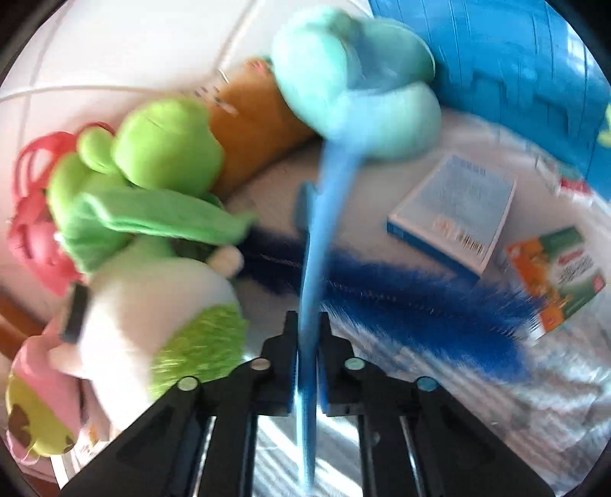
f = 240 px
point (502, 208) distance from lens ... 168 millimetres
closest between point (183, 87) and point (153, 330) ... point (153, 330)
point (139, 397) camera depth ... 93 millimetres
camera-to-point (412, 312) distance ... 151 millimetres
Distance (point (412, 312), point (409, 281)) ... 25 millimetres
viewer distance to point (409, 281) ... 165 millimetres
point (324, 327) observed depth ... 103 millimetres
